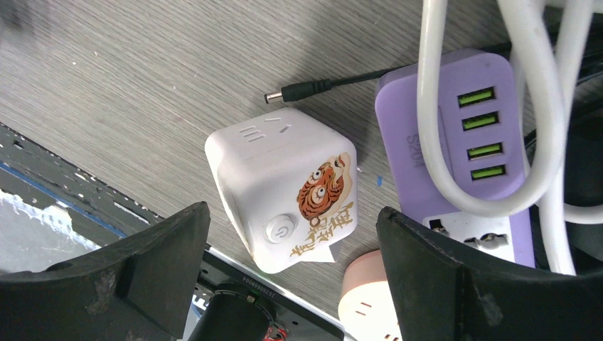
Claim one: the purple USB strip seen at (462, 142) sits left of the tiger sticker seen at (321, 192). Claim two: the purple USB strip seen at (462, 142) sits right of the tiger sticker seen at (321, 192). Which claim is false, the first claim or the second claim?
Answer:
The first claim
Which direction should the tiger sticker seen at (321, 192) be nudged, right or left, to bring it sideways toward the purple USB strip seen at (462, 142) in the picture?
Answer:
Right
